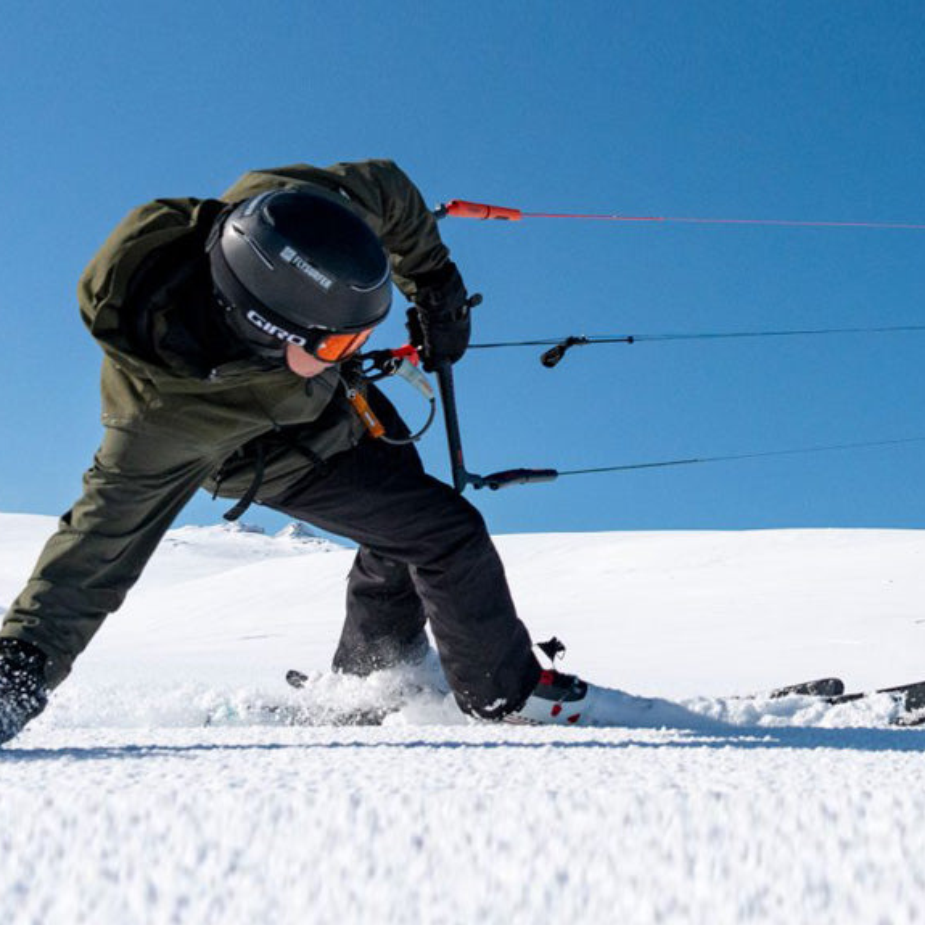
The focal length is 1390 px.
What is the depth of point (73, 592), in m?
2.13
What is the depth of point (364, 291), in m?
2.06
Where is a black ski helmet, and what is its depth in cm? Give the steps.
Pixel: (296, 267)
Opposite edges: (208, 256), (391, 285)
Size in pixels = √((391 − 208)² + (285 − 256)²) = 185 px
True size ≈ 27.2 cm
Depth = focal length × true size ÷ size in pixels = 1390 × 27.2 ÷ 185 = 204.4 cm
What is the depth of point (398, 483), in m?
2.42
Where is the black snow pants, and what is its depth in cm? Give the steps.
Pixel: (417, 573)
Opposite edges: (327, 460), (517, 705)
Size in pixels = √((517 − 327)² + (705 − 460)²) = 310 px
True size ≈ 53.8 cm
Depth = focal length × true size ÷ size in pixels = 1390 × 53.8 ÷ 310 = 241.2 cm
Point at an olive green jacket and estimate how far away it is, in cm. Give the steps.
Pixel: (195, 398)
Opposite edges: (32, 641), (369, 158)
Size in pixels = √((369 − 32)² + (641 − 158)²) = 589 px
True size ≈ 91.3 cm
Depth = focal length × true size ÷ size in pixels = 1390 × 91.3 ÷ 589 = 215.5 cm
